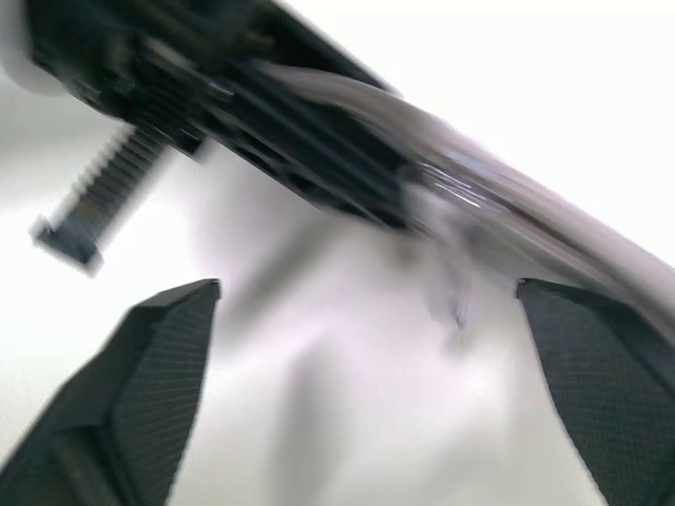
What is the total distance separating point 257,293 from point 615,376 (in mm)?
118

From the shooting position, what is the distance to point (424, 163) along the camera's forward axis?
0.086 metres

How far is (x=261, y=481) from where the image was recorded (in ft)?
0.438

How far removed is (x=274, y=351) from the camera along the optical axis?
0.501 feet

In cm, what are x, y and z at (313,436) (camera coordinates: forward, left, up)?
(14.4, 0.6, -6.4)

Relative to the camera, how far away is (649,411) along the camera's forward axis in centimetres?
6.1

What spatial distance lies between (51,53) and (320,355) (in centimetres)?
12.1

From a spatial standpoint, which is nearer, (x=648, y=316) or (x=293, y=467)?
(x=648, y=316)

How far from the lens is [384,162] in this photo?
92 mm

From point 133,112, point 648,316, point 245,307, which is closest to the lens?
point 648,316

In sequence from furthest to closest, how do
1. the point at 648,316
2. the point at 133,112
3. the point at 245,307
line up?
the point at 245,307 → the point at 133,112 → the point at 648,316

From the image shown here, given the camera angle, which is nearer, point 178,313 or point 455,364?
point 178,313

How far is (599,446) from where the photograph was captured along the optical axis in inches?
2.76

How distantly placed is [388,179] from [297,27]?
0.142 feet

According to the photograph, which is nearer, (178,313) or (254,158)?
(178,313)

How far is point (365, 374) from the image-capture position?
0.156 metres

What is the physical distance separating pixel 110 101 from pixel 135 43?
0.021 m

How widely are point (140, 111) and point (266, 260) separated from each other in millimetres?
70

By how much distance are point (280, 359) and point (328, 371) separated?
0.061ft

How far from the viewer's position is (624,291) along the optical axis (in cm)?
7.6

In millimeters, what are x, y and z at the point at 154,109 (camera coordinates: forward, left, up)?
(113, 48, 39)

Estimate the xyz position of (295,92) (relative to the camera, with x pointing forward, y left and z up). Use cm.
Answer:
(9.7, 0.8, 3.7)

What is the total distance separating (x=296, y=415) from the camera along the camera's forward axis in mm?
146
